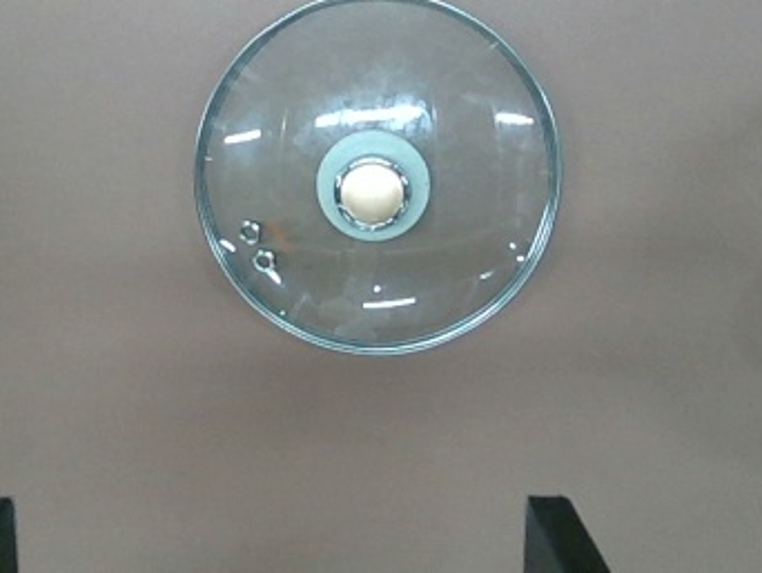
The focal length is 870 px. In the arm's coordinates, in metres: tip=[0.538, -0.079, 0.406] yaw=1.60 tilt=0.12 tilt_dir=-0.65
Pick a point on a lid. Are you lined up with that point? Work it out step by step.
Lid: pixel (377, 141)
Going straight down, the gripper lands at: (358, 176)
Offset right in the picture ≈ 0.013 m
Offset up in the picture ≈ 0.021 m
Picture right, in the arm's axes = (cos(yaw), sin(yaw)) = (cos(1.60), sin(1.60)) = (-0.029, 1.000)
Picture up, in the arm's axes = (-sin(yaw), cos(yaw)) = (-1.000, -0.029)
Move = offset right · picture right + offset up · picture up = 0.013 · (-0.029, 1.000) + 0.021 · (-1.000, -0.029) = (-0.021, 0.012) m
Target = tip + move = (0.538, -0.079) + (-0.021, 0.012) = (0.517, -0.067) m
Distance to move = √((-0.021)² + 0.012²) = 0.024 m
Lined up (within 0.02 m)? 0.024 ≥ 0.02, so no
